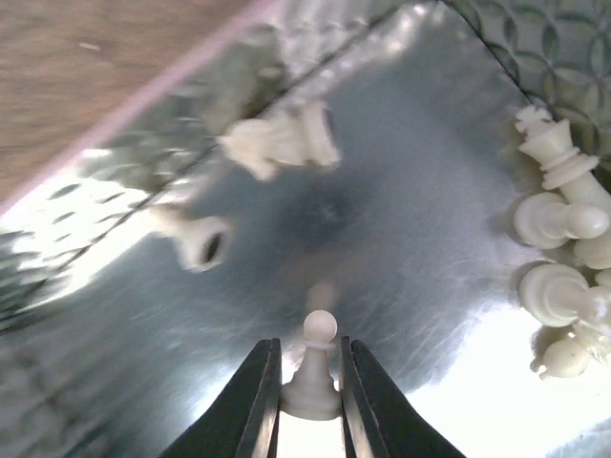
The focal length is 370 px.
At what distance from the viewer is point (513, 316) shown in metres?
0.11

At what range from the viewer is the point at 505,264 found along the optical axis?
11.0cm

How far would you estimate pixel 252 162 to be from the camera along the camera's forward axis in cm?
10.5

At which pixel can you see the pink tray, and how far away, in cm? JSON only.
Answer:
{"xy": [401, 191], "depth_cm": 11.1}

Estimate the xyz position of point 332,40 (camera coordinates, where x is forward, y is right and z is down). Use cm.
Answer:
(10.1, 0.8, -5.1)

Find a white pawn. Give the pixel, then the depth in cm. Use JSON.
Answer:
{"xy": [314, 367], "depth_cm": 9.6}

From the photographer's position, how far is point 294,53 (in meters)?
0.09

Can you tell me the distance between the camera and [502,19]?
9.6cm

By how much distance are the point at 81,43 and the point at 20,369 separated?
0.336 ft

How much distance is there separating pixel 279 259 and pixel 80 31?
0.10m

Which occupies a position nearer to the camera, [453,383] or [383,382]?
[383,382]

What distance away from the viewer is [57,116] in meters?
0.12

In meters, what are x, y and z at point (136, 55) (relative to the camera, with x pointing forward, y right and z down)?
(0.118, -0.053, -0.055)

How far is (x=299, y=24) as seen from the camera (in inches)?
3.18

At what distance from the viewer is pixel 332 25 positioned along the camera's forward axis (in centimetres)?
9.2

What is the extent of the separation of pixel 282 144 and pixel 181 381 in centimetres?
7.8

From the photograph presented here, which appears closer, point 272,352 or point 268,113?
point 272,352

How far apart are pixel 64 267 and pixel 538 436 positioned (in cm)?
15.4
